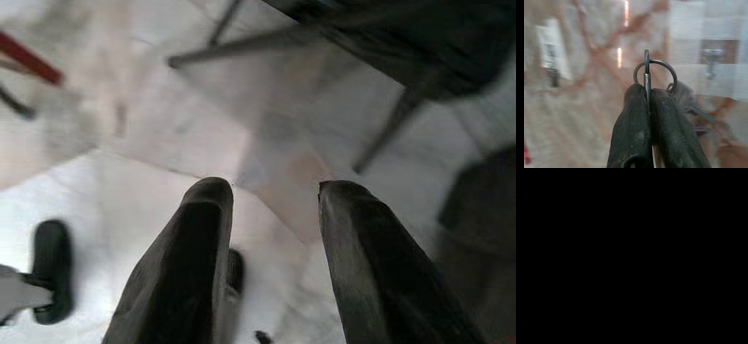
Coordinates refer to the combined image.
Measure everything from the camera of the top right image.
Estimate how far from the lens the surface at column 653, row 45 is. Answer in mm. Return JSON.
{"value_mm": 170}
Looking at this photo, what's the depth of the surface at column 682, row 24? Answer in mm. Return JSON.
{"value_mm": 147}
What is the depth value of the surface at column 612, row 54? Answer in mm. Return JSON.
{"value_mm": 208}
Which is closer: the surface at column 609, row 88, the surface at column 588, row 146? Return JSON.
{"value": "surface at column 609, row 88"}
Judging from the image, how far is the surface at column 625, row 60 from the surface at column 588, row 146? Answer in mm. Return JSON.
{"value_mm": 241}
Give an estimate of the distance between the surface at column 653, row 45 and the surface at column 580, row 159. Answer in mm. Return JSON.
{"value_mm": 360}
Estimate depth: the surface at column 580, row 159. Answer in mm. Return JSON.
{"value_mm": 373}
